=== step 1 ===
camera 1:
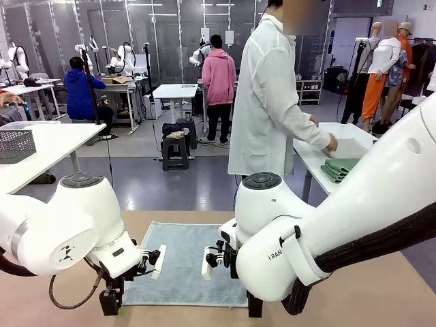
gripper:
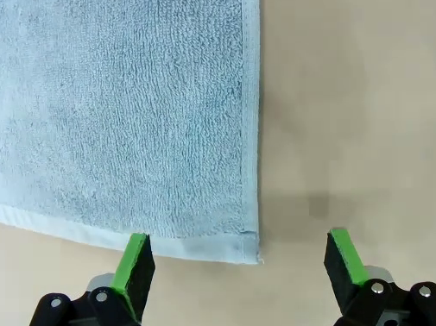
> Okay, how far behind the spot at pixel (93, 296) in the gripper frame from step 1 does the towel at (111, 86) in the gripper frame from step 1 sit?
about 52 mm
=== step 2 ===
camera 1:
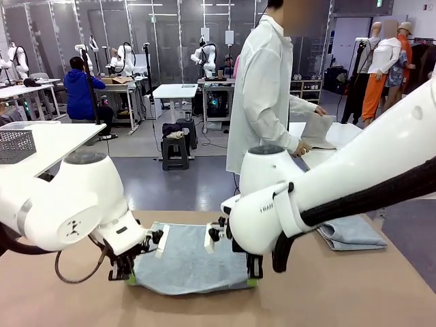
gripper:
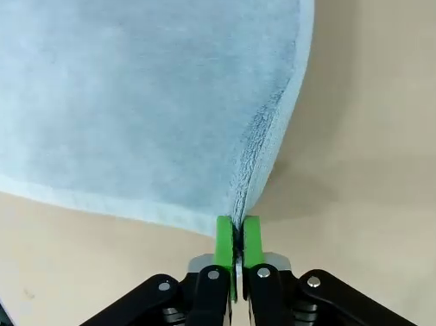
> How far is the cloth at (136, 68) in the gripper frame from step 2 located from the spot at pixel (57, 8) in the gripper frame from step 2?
about 78 mm
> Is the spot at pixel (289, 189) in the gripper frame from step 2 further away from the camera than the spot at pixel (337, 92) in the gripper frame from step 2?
yes
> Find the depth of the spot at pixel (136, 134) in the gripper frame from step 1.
about 154 mm
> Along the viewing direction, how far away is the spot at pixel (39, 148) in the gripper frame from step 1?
about 169 mm
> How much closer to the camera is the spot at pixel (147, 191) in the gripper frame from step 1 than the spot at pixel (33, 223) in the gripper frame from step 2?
101 mm
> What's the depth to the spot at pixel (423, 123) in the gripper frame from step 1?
about 126 mm
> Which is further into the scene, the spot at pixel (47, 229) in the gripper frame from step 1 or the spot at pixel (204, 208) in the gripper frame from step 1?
the spot at pixel (47, 229) in the gripper frame from step 1
